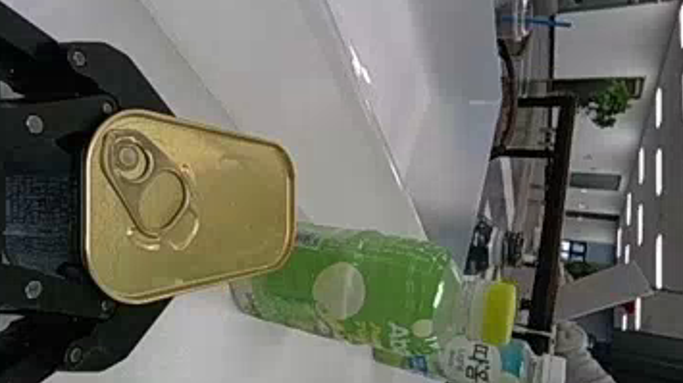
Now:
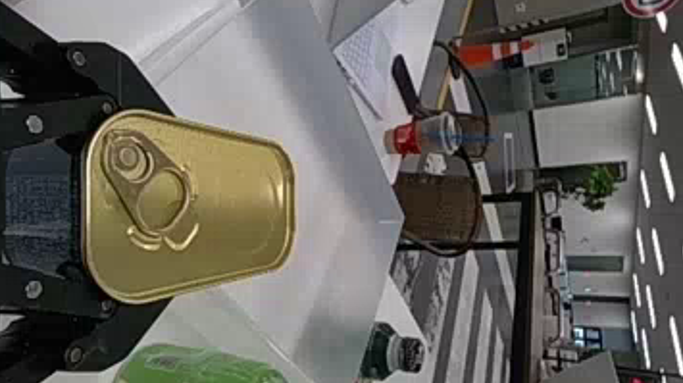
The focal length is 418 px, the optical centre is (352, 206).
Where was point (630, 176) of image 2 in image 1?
[645, 93]
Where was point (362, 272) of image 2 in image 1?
[454, 158]
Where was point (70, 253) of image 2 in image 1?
on the gripper
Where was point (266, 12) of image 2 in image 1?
out of view
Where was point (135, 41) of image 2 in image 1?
out of view
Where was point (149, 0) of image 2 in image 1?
out of view
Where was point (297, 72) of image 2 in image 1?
out of view
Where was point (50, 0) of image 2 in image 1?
out of view
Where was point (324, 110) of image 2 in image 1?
out of view
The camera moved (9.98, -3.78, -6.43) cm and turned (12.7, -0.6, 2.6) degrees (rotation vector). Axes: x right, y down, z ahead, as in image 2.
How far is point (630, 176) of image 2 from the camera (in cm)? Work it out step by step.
In image 1: (645, 93)
Lens distortion: small
Corrected for the turn = (645, 93) rotated by (-12.7, 0.6, -2.6) degrees = (637, 175)
Shift in x = 637 − 630 = 7 px, too small to triangulate
Depth by eye ≈ 741.8 cm
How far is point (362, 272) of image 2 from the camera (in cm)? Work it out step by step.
In image 1: (454, 158)
Lens distortion: small
Corrected for the turn = (454, 158) rotated by (-12.7, 0.6, -2.6) degrees = (458, 246)
Shift in x = 458 − 362 = 96 px
Pixels from centre = 458 − 352 = 106 px
Depth = (focal length × move right − pixels from centre × move ahead) / shift = (418 × 9.98 − 106 × (-6.43)) / 96 = (4171.64 − (-681.58)) / 96 = 4853.22 / 96 = 50.6 cm
